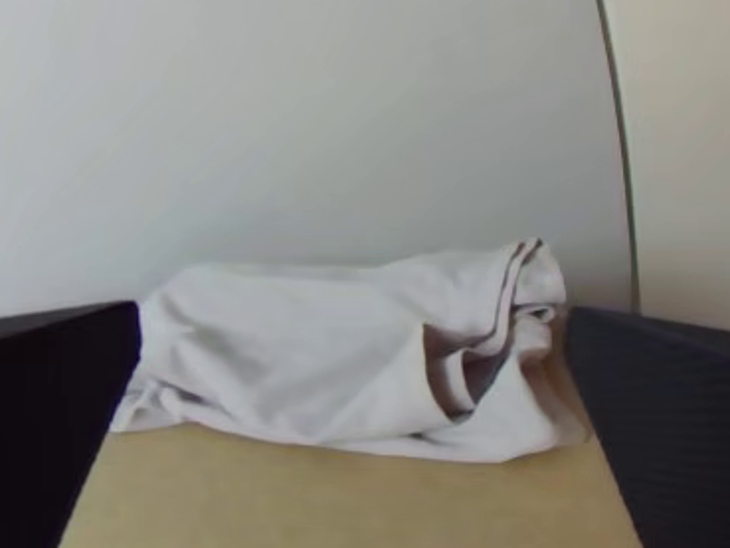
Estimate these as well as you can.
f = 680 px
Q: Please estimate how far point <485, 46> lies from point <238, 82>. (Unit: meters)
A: 0.243
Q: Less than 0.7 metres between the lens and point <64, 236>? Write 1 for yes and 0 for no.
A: 1
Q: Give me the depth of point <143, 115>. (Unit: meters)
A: 0.545
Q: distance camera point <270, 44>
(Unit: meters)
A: 0.563
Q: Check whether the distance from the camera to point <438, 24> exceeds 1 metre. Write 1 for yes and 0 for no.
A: 0
